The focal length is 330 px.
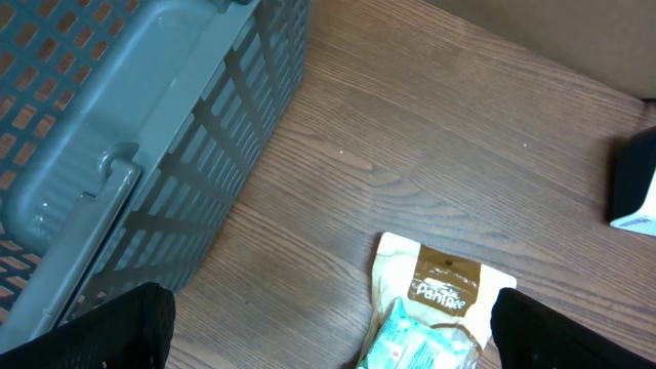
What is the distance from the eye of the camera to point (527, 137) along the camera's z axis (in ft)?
1.421

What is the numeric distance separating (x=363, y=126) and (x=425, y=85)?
0.343 feet

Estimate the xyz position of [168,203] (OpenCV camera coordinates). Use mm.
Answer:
(-99, 11, 205)

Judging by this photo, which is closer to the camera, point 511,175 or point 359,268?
point 359,268

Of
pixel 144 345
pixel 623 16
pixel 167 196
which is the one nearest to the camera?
pixel 144 345

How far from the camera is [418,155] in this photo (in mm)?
427

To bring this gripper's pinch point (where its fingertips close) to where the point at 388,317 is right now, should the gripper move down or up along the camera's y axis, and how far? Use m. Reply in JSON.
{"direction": "down", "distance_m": 0.101}

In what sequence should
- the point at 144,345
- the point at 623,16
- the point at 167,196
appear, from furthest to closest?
the point at 623,16, the point at 167,196, the point at 144,345

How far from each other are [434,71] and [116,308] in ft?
1.516

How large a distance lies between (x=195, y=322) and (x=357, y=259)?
0.201 m

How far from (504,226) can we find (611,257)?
0.437 feet

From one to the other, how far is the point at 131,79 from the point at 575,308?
24.08 inches

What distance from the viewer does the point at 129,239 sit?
7.06 inches

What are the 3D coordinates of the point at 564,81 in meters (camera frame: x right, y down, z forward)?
(0.322, -0.142, 0.450)

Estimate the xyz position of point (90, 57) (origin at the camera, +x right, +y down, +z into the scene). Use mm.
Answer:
(-288, -154, 398)

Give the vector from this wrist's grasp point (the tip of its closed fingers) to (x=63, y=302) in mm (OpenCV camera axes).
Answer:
(-102, 12, 32)

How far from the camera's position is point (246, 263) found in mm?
397

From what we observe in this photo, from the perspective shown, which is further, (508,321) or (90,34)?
(90,34)

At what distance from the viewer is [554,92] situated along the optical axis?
0.447 metres

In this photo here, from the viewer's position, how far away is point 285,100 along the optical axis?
0.381 metres

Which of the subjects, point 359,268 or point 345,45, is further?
point 345,45

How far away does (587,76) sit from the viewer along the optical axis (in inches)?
17.81

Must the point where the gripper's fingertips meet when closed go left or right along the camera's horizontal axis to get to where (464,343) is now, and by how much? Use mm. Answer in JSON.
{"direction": "right", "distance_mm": 133}

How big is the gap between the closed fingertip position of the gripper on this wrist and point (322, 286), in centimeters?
30.9

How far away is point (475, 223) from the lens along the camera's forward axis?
40.9 centimetres

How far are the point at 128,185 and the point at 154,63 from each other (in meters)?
0.358

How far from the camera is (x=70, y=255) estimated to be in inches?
5.11
